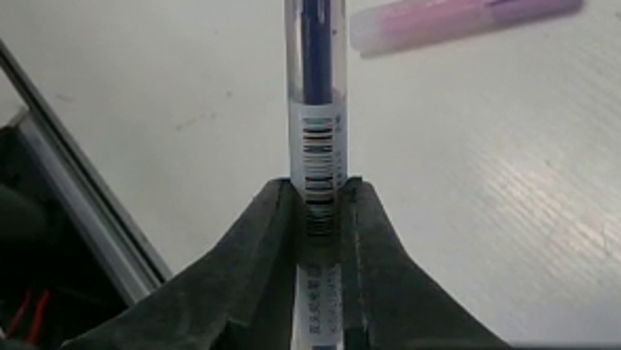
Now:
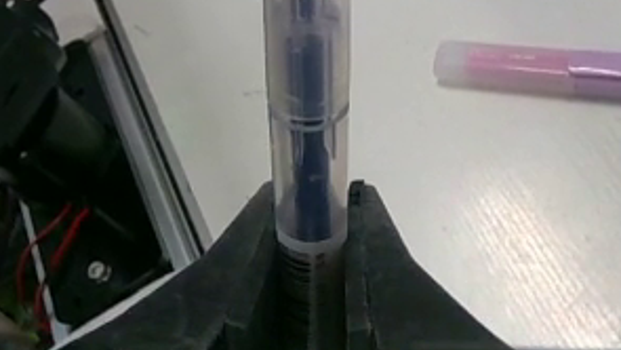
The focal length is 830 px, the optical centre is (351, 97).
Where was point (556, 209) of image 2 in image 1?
[509, 144]
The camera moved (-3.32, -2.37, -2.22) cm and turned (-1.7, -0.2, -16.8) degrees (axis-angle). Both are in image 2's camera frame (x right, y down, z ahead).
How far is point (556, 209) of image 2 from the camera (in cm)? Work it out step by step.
In image 1: (509, 144)
Lens distortion: small
Without the rotation = (509, 144) rotated by (1.7, 0.2, 16.8) degrees = (495, 164)
Disparity in x = 495 − 556 = -61 px
Pixels from centre = 495 − 351 = 144 px
Depth = (focal length × move right − pixels from centre × move ahead) / disparity = (830 × (-3.32) − 144 × (-2.22)) / (-61) = (-2755.6 − (-319.68)) / (-61) = -2435.92 / (-61) = 39.9 cm
